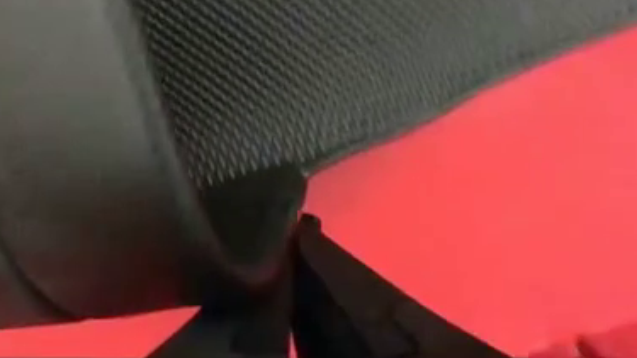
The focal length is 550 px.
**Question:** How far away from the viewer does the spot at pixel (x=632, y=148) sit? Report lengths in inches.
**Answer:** 5.6 inches

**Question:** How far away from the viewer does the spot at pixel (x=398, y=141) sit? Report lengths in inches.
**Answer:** 5.0 inches

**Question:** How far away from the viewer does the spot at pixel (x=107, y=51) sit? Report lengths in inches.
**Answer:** 2.1 inches

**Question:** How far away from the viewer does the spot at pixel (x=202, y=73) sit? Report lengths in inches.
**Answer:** 3.4 inches

